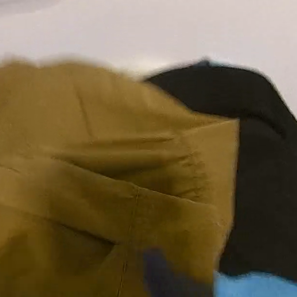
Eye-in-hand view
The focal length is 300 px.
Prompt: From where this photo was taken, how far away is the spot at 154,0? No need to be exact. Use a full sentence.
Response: From the viewpoint of this photo, the spot at 154,0 is 0.26 m away.

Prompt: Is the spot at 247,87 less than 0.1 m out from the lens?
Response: no

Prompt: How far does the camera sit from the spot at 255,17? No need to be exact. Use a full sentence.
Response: From where the picture was taken, the spot at 255,17 is about 0.26 m away.

